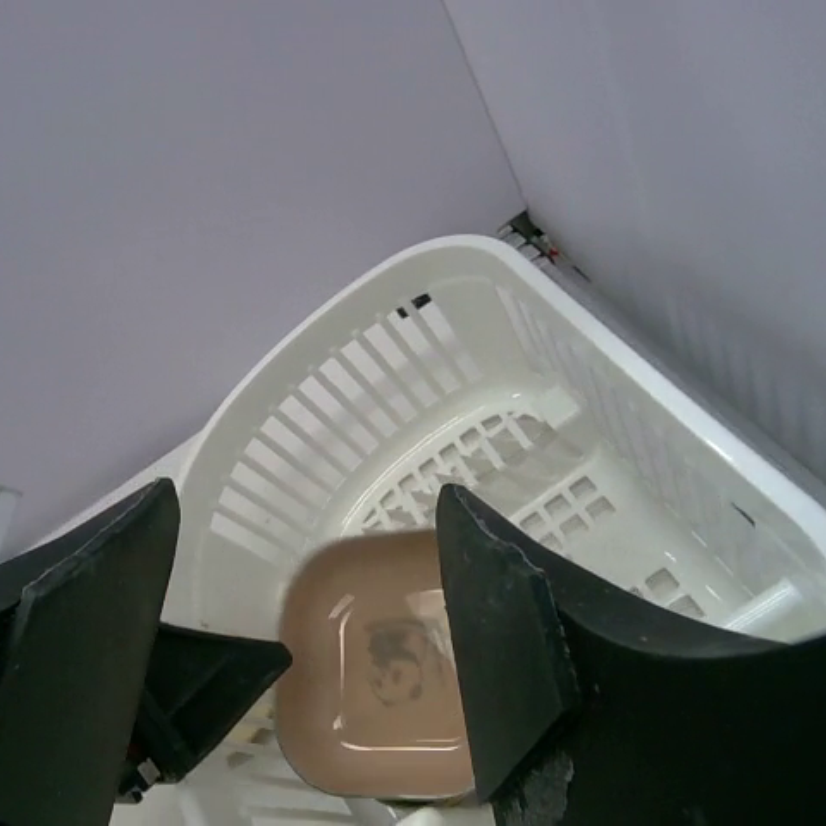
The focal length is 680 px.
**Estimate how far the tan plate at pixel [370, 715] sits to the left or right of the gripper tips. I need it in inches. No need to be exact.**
right: 1

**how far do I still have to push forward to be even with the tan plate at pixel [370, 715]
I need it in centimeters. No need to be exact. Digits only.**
3

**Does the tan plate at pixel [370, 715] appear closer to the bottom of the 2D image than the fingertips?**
yes

